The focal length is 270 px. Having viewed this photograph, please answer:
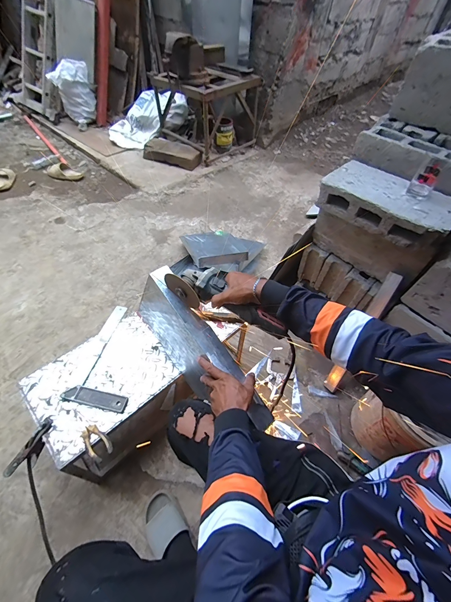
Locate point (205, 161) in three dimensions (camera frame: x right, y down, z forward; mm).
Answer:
(-166, -1147, 2227)

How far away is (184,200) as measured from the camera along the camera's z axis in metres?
2.002

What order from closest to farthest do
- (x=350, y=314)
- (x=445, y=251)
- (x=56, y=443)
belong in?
(x=350, y=314) < (x=56, y=443) < (x=445, y=251)

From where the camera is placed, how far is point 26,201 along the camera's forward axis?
1.853 meters

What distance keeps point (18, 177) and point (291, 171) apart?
2.183 metres

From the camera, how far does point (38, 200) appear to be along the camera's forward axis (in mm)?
1862

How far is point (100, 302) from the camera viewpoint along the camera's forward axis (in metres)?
1.370

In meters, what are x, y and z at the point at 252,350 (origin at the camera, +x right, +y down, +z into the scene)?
(0.120, 0.226, 1.224)

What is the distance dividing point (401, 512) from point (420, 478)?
0.121ft

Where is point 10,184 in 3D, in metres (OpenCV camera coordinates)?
(-1.575, -0.855, 1.982)

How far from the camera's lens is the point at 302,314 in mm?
470

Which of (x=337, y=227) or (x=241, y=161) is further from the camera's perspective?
(x=241, y=161)

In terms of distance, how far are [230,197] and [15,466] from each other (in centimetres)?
192.3

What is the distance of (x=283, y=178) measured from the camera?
90.57 inches

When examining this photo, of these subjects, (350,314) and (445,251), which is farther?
(445,251)

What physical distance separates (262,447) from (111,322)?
0.658m

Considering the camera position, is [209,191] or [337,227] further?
[209,191]

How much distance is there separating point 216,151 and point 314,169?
90.8 centimetres

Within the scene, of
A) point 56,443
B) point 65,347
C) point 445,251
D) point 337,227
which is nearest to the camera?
point 56,443

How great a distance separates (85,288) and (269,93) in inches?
86.70

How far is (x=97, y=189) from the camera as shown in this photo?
6.530 feet

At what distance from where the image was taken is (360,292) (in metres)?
1.026

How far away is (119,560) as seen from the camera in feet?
1.431
